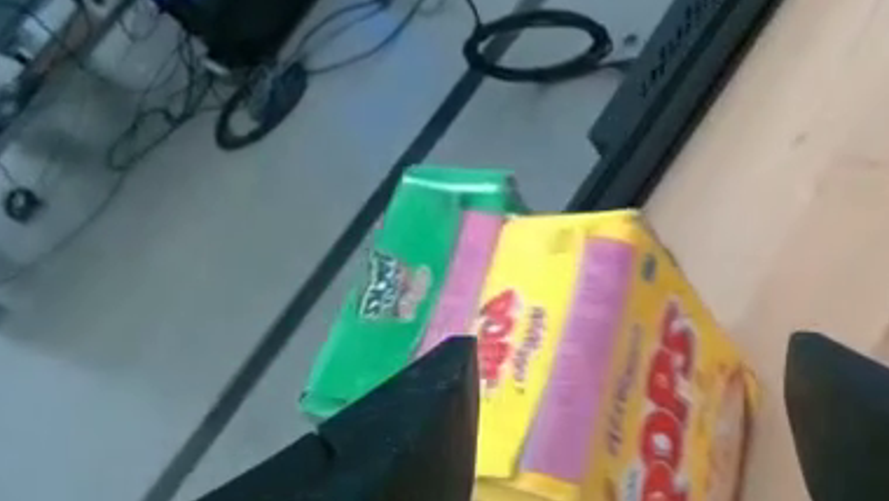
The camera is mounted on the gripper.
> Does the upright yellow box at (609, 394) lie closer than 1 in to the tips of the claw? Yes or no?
No.
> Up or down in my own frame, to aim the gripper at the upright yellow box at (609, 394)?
Down.
